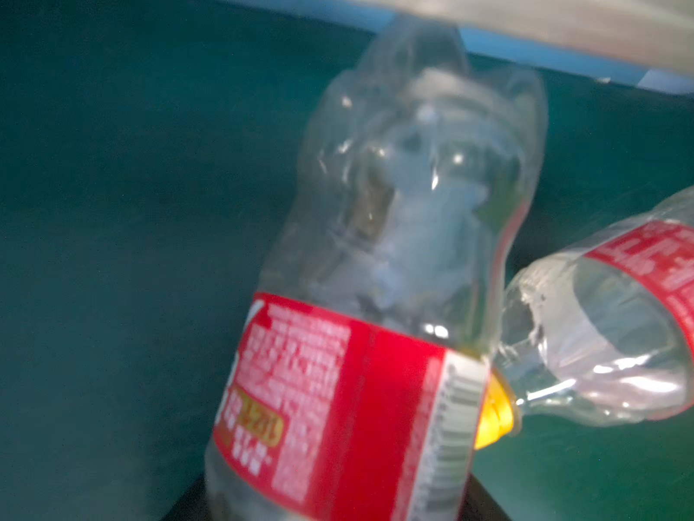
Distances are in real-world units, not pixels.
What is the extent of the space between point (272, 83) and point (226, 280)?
0.230 feet

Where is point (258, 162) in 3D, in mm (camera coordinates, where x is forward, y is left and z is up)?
(105, 32, 33)

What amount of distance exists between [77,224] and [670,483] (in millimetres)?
289

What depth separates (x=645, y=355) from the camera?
0.09m

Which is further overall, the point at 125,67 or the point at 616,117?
the point at 616,117

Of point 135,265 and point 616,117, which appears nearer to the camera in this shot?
point 135,265

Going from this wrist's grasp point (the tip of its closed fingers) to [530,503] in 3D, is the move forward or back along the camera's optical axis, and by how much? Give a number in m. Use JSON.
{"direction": "forward", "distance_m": 0.035}

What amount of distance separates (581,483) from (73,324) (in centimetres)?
21.6

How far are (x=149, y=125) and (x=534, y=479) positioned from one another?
7.94 inches

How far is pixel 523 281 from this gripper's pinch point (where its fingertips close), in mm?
90

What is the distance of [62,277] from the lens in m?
0.08

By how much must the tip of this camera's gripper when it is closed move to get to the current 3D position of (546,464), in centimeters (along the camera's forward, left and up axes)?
(4.0, -9.5, -3.1)

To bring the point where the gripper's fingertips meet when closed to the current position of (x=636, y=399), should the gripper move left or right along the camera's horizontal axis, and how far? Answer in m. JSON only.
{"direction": "right", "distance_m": 0.093}

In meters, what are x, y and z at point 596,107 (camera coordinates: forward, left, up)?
(0.163, -0.131, 0.075)

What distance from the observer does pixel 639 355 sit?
3.48 inches

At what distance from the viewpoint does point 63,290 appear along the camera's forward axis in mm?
83

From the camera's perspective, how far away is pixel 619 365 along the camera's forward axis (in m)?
0.09

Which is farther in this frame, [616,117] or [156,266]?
[616,117]

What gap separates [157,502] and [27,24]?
0.14 meters

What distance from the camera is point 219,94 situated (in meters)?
0.10

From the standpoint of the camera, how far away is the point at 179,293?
9.3 cm

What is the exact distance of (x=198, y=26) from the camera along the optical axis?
0.10 meters

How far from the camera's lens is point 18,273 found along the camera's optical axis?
0.08m

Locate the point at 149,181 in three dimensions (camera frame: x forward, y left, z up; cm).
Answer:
(9.4, 6.5, 2.4)

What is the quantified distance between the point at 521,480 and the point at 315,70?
182mm
